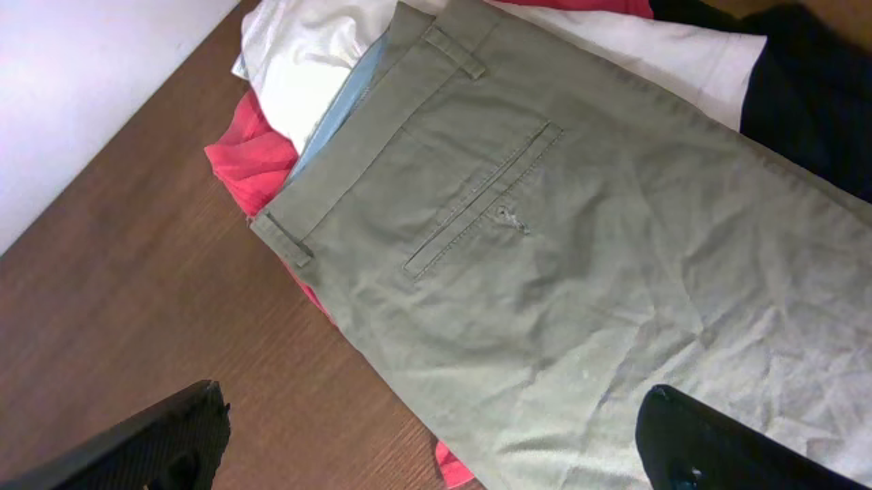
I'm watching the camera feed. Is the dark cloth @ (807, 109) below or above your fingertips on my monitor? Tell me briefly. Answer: The dark cloth @ (807, 109) appears above the fingertips in the picture.
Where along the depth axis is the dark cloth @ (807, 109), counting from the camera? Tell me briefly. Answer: That's 269 mm.
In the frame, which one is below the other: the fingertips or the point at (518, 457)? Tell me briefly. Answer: The point at (518, 457) appears below the fingertips in the frame.
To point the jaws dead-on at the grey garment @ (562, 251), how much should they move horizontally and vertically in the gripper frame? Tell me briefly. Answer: The gripper should go 77 mm right and 44 mm down.
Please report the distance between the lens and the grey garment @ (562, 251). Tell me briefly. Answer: I'd say 266 mm.
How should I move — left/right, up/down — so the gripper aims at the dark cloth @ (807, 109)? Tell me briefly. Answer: Go 229 mm right and 34 mm up.
